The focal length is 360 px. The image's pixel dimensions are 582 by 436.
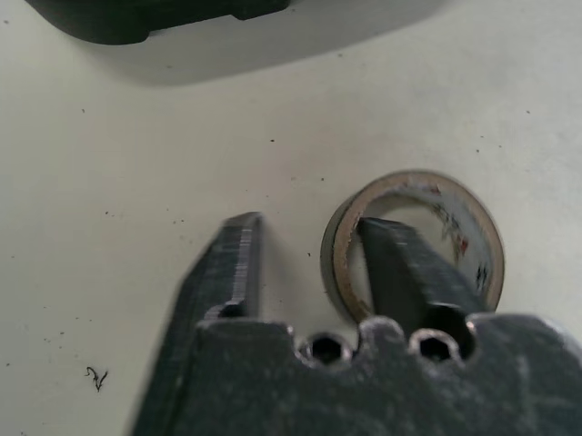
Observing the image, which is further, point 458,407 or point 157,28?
point 157,28

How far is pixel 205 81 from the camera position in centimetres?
11.5

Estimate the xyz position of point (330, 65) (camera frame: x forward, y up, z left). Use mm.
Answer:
(120, 51, -15)

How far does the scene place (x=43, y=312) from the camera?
0.337ft

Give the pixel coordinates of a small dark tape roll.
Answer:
(473,236)

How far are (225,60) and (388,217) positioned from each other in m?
0.073

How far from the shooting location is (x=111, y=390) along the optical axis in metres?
0.102

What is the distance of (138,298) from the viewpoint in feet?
0.345

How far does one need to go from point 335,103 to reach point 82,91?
81 millimetres

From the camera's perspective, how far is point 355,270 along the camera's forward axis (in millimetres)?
110

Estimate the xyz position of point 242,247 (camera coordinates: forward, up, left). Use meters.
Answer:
(0.082, -0.007, 0.010)

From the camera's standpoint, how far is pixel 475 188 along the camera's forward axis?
120 millimetres

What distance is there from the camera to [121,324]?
10.4 cm

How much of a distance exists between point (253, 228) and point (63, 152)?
0.212 ft

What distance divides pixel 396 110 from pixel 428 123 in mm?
12

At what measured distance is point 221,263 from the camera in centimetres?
7.4
